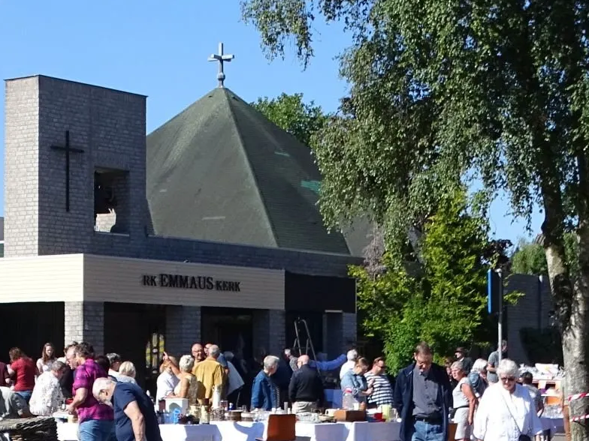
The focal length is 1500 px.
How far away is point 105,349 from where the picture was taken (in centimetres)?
3110

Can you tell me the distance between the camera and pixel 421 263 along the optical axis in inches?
1530

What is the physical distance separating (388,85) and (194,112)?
25572 mm

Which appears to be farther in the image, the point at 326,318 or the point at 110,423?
the point at 326,318

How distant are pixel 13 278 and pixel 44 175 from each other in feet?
7.41

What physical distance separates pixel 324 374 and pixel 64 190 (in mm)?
6688

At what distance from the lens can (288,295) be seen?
3532 cm

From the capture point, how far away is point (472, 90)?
19.5 meters

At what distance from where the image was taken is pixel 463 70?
1943 cm

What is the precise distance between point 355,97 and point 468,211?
7.82 feet

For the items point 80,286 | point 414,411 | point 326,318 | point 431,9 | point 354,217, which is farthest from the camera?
point 326,318

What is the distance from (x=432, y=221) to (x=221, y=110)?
10649mm

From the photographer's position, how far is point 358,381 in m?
24.2

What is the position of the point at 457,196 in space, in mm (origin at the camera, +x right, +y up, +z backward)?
(2184, 329, -20489)

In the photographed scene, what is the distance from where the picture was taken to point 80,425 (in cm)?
1536

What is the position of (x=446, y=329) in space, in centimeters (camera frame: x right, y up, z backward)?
(387, -281, -3902)

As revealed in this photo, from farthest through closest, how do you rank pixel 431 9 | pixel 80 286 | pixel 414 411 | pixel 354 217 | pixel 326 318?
pixel 326 318 > pixel 80 286 > pixel 354 217 > pixel 431 9 > pixel 414 411

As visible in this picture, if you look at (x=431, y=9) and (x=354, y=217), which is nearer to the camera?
(x=431, y=9)

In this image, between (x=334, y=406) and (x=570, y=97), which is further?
(x=334, y=406)

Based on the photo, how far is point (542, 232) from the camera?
71.0 feet

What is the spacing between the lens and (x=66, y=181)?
30944 millimetres

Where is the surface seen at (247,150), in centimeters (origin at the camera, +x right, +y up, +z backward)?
(-135, 201, -4298)

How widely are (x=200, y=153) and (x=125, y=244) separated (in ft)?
38.7
